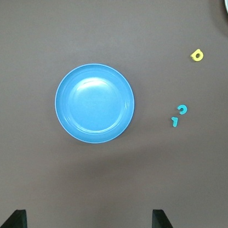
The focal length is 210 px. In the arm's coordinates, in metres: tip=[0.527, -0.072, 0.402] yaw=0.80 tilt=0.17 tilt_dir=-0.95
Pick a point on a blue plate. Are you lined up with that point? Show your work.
Blue plate: pixel (95, 103)
Spot straight below the gripper: (104, 119)
Offset right in the image ~ -0.021 m
Offset up in the image ~ 0.041 m
Image right, in the arm's axes = (cos(yaw), sin(yaw)) = (cos(0.80), sin(0.80)) = (0.697, 0.717)
Image up, in the arm's axes = (-sin(yaw), cos(yaw)) = (-0.717, 0.697)
Move = offset right * image right + offset up * image up = -0.021 * (0.697, 0.717) + 0.041 * (-0.717, 0.697) = (-0.044, 0.014) m
Goal = tip + move = (0.527, -0.072) + (-0.044, 0.014) = (0.483, -0.058) m
Distance to move = sqrt((-0.044)**2 + 0.014**2) = 0.046 m
Lined up (within 0.02 m)? 0.046 >= 0.02, so no
